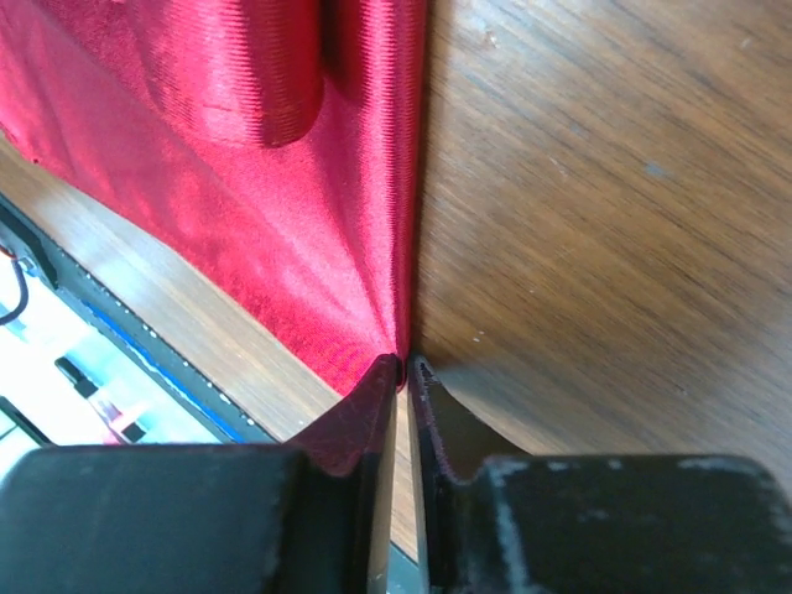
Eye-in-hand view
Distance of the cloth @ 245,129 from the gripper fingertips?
8.5 centimeters.

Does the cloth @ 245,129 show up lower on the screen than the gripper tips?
No.

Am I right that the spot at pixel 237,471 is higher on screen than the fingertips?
No.

